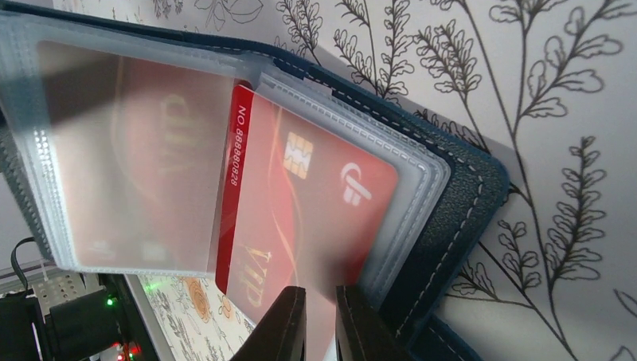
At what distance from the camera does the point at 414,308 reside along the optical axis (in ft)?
0.261

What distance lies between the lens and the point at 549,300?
62mm

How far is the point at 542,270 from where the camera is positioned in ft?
0.205

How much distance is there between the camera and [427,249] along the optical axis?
2.91 inches

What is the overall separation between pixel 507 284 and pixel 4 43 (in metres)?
0.127

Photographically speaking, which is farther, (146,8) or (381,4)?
(146,8)

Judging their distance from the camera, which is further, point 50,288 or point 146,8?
point 50,288

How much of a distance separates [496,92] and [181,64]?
77mm

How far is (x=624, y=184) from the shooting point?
5.2 centimetres

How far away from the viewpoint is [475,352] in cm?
7.6

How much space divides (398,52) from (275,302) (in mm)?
64

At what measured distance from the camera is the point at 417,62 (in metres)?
0.073

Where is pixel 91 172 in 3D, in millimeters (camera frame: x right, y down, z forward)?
(-71, -2, 106)

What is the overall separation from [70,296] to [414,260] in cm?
65.0

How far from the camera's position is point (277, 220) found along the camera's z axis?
4.01 inches

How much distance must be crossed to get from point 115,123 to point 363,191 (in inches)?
2.94

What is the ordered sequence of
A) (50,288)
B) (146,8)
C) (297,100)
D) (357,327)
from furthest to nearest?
(50,288), (146,8), (297,100), (357,327)

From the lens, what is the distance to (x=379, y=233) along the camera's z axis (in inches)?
3.14

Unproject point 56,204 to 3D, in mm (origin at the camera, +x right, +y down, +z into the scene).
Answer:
(-84, 8, 109)

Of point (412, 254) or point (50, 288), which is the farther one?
point (50, 288)

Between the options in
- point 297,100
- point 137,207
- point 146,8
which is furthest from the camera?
point 146,8

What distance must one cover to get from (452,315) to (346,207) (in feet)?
0.115

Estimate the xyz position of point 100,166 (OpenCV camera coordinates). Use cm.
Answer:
(-6.8, -0.4, 10.5)
